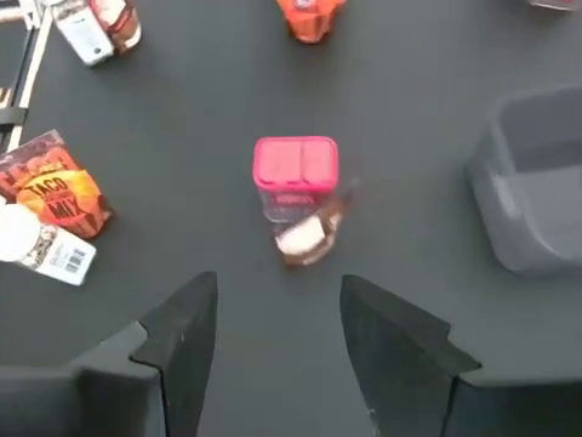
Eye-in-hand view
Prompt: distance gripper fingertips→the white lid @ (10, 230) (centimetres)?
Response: ~28.7 cm

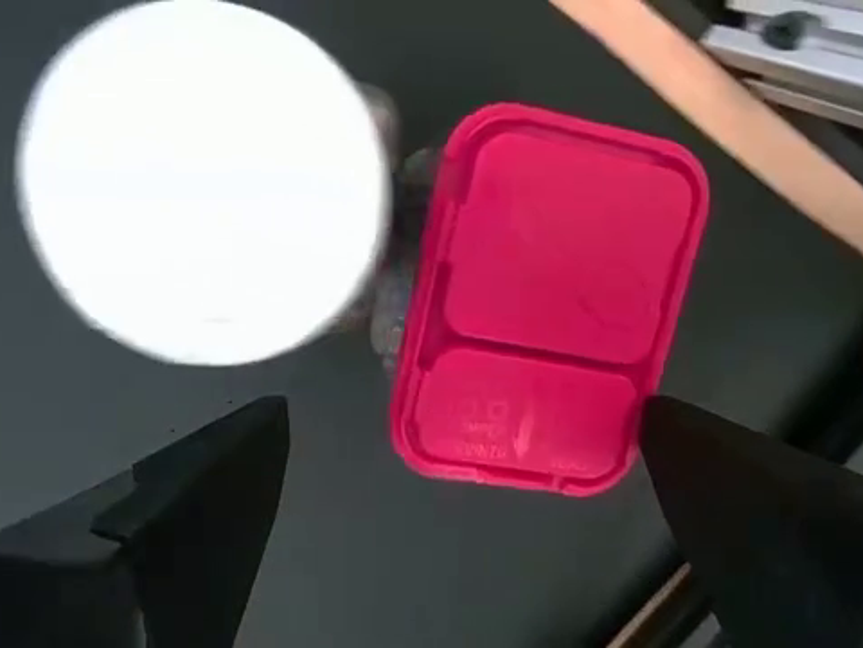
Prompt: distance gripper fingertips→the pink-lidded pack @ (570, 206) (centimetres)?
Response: ~4.5 cm

